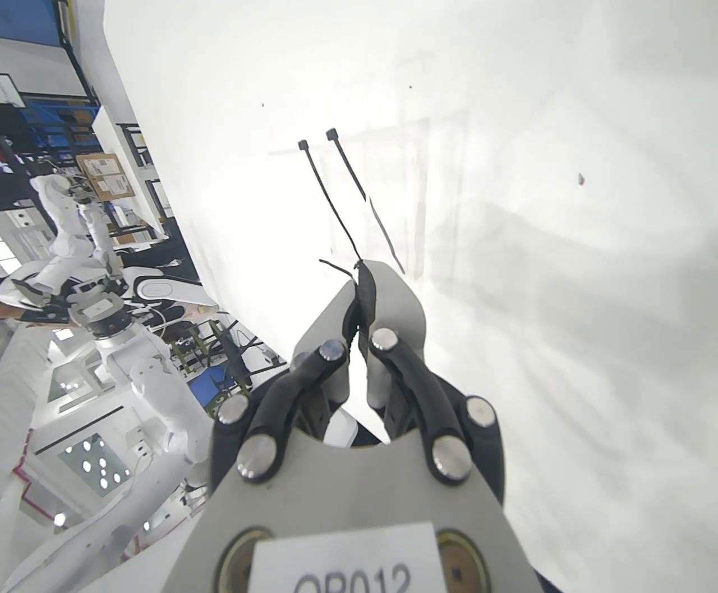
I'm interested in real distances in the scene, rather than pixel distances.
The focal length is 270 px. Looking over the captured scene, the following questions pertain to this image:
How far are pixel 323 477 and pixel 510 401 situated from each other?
14.9 cm

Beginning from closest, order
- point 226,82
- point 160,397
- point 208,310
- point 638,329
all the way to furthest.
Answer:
1. point 638,329
2. point 226,82
3. point 160,397
4. point 208,310

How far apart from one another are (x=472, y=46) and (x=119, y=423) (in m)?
6.44

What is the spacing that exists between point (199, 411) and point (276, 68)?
2.512 ft

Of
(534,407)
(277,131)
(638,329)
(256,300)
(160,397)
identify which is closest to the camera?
(638,329)

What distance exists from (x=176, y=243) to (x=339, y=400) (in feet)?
8.46

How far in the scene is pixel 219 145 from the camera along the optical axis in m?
0.31

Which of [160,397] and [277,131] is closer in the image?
[277,131]

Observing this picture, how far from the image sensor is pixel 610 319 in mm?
109

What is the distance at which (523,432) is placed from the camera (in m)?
0.16

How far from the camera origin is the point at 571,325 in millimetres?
121

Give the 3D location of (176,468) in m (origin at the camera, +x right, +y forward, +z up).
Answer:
(-0.479, 0.630, -0.475)

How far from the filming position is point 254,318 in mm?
474

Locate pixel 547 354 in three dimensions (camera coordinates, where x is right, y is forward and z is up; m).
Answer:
(0.097, 0.133, -0.038)

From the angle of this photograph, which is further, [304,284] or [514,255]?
[304,284]

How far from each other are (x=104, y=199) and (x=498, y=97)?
2.00m

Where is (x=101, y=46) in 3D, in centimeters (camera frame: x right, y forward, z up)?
(-272.2, 253.1, 243.0)

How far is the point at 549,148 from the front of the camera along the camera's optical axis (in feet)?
0.34

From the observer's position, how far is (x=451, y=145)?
127 mm

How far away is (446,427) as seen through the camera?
2.46 inches

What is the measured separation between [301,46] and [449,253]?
0.17 metres

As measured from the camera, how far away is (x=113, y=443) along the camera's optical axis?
4139mm

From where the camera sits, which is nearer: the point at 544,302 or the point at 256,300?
the point at 544,302
